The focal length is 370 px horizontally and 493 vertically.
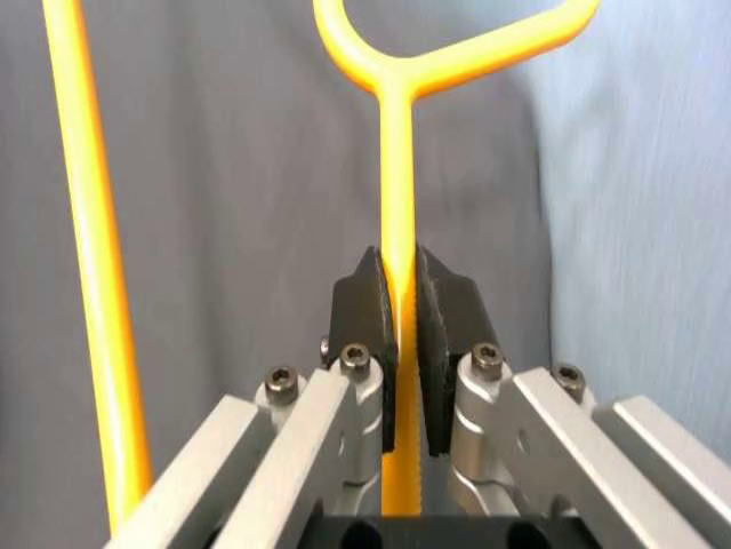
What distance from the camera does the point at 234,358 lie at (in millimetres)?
183

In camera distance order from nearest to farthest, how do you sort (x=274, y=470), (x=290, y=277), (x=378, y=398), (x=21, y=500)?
(x=274, y=470)
(x=378, y=398)
(x=21, y=500)
(x=290, y=277)

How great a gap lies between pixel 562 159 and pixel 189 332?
0.25 metres

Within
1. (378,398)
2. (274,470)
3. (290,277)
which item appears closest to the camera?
(274,470)

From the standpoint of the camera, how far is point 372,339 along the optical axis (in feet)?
0.30

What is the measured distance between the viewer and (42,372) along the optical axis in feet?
0.53

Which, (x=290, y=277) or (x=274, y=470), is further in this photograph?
(x=290, y=277)

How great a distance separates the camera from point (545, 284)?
0.853 feet

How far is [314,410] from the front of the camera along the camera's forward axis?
2.77 inches

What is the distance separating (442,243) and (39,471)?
22.0cm

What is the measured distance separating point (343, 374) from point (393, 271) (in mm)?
44

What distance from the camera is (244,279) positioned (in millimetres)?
202

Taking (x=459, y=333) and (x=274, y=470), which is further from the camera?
(x=459, y=333)

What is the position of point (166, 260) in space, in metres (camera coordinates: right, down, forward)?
(-0.103, -0.006, 0.195)

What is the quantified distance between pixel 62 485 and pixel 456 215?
0.23m

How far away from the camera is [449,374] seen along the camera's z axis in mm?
89

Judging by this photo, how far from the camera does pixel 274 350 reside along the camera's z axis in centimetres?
19.0

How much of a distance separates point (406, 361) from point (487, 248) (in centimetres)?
15.4

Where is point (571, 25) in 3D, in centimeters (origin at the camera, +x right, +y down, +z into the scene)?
(8.3, -7.4, 14.5)

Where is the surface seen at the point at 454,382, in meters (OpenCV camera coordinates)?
(0.023, 0.019, 0.090)

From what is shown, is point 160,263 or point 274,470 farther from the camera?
point 160,263

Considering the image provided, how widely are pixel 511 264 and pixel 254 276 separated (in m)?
0.17

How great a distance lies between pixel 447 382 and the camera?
9.0 centimetres
